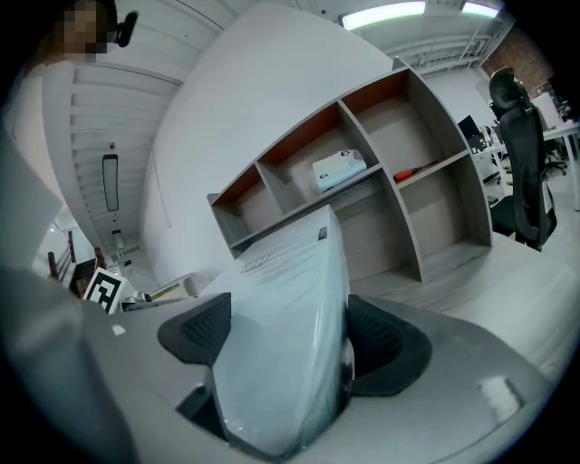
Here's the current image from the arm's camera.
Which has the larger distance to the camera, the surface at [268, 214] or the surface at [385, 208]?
surface at [268, 214]

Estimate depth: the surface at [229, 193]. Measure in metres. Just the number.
0.546

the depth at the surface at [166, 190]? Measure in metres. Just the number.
1.073

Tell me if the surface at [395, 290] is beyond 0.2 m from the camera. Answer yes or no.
yes

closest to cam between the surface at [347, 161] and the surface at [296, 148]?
surface at [347, 161]

